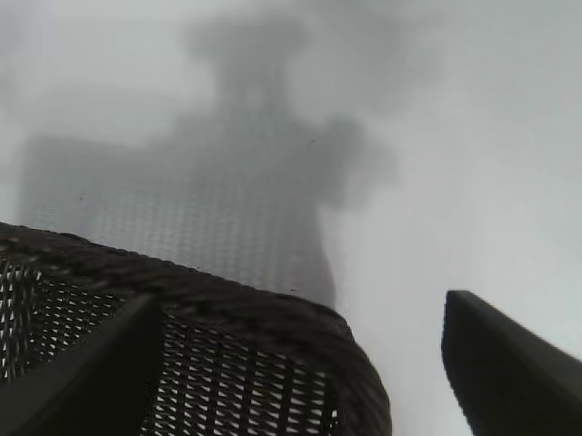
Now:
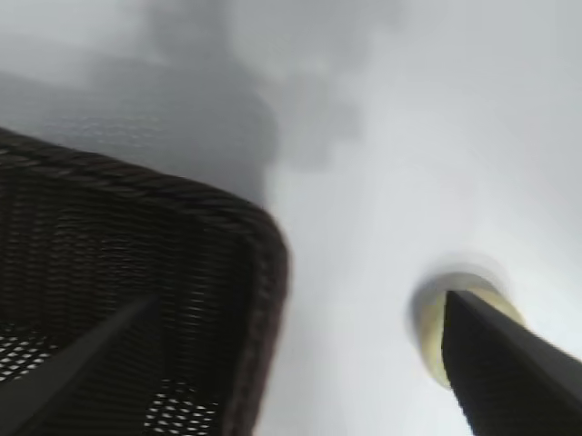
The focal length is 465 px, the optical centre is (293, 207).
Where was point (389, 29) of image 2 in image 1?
out of view
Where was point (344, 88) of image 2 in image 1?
out of view
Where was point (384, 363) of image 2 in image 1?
out of view
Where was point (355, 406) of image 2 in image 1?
out of view
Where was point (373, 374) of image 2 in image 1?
out of view
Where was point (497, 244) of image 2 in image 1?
out of view
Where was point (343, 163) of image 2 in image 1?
out of view
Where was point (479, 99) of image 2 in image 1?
out of view
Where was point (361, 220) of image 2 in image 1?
out of view
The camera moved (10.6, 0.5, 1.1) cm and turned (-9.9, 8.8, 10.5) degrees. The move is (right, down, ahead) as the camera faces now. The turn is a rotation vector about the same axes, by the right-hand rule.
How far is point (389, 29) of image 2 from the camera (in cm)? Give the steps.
In image 1: out of view, so can't triangulate
Depth by eye: about 28.0 cm
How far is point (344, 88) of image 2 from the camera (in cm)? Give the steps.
In image 1: out of view, so can't triangulate
Depth by eye: about 28.6 cm
